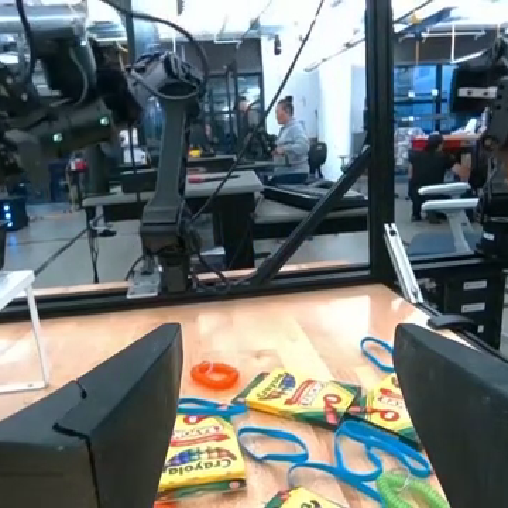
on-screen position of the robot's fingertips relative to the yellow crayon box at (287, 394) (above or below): above
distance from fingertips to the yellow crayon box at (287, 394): 0.37m
